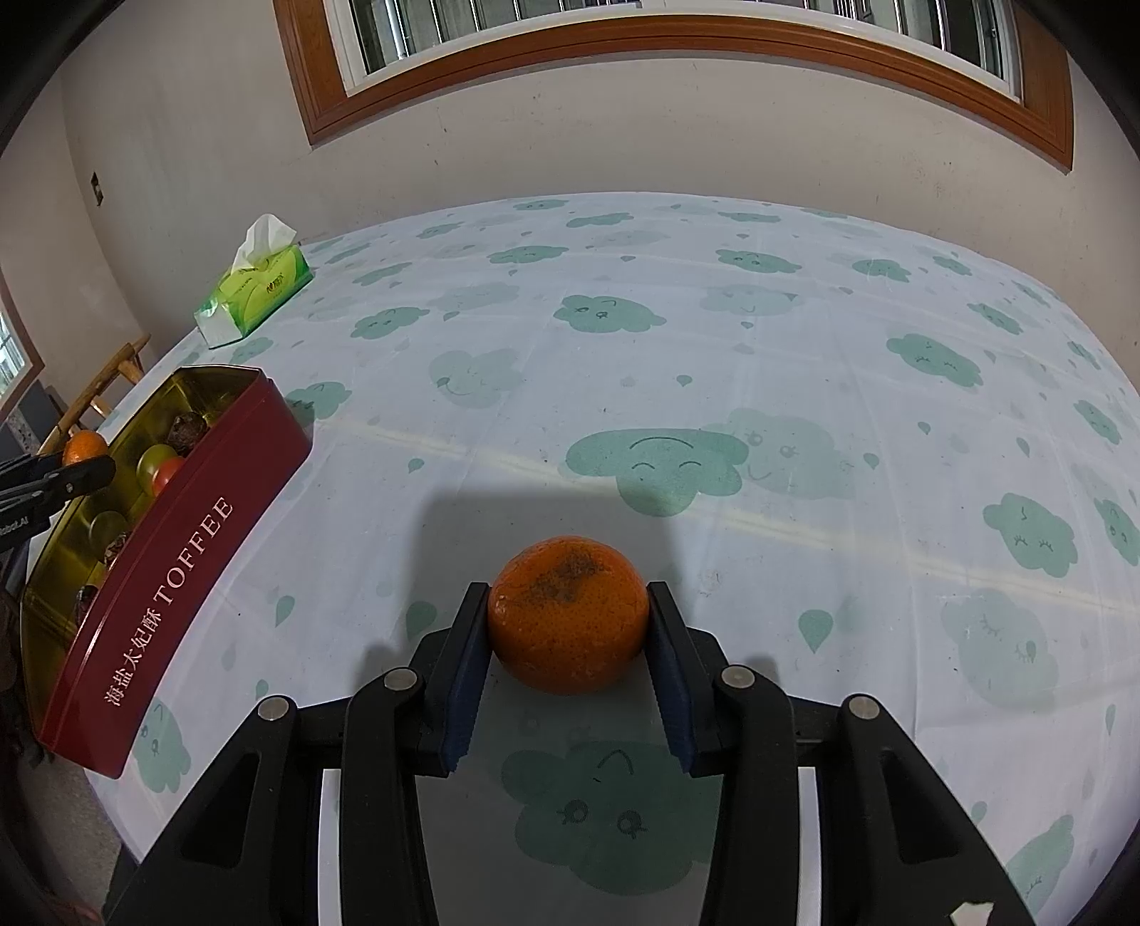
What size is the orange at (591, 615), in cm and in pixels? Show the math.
Real span ≈ 3.8 cm
Edge pixels: (487, 615), (648, 615)
Span in the image = 648 - 487 = 161 px
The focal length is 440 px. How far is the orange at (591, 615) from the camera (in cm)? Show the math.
Distance = focal length × real span / span in the image = 440 × 3.8 / 161 = 10.4 cm
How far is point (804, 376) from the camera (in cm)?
18.5
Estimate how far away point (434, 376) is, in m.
0.226
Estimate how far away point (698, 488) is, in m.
0.153
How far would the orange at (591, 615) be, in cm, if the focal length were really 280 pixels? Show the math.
Distance = focal length × real span / span in the image = 280 × 3.8 / 161 = 6.6 cm
